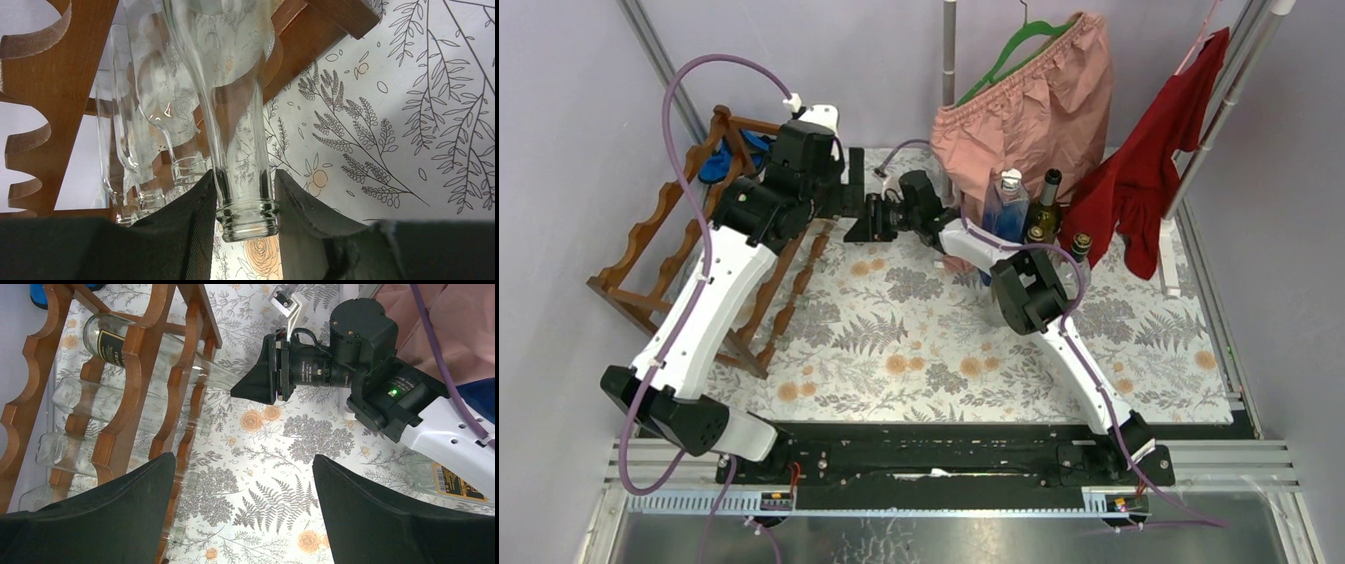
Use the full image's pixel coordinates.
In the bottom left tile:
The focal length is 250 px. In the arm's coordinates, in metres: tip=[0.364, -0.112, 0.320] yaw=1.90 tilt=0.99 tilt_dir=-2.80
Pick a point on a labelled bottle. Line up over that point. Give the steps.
Labelled bottle: pixel (449, 479)
Where the gripper would land: (250, 456)
Error right in the picture ≈ 0.306 m
Error up in the picture ≈ -0.036 m
Picture right, in the arm's axes = (cos(yaw), sin(yaw)) = (cos(1.90), sin(1.90)) = (-0.323, 0.946)
Picture up, in the arm's axes = (-sin(yaw), cos(yaw)) = (-0.946, -0.323)
Move = error right * picture right + error up * picture up = 0.306 * (-0.323, 0.946) + (-0.036) * (-0.946, -0.323) = (-0.065, 0.301) m
Goal = tip + move = (0.364, -0.112) + (-0.065, 0.301) = (0.299, 0.189) m
Distance to move = sqrt((-0.065)^2 + 0.301^2) = 0.308 m
Lined up before the move (within 0.02 m)? 0.308 >= 0.02, so no
